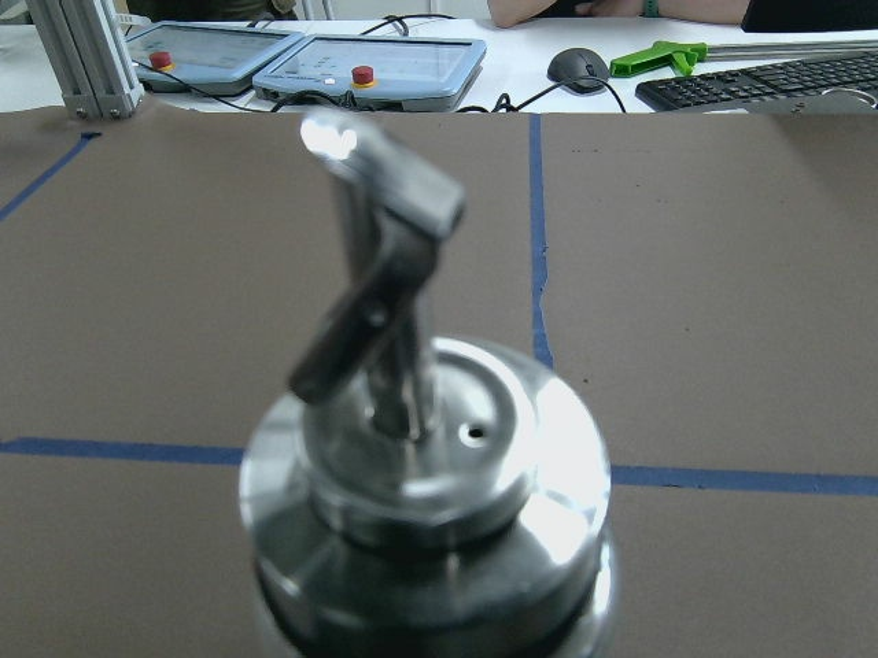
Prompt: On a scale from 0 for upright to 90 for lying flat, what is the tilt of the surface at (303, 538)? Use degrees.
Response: 69

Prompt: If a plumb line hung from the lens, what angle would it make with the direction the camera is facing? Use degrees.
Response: 49

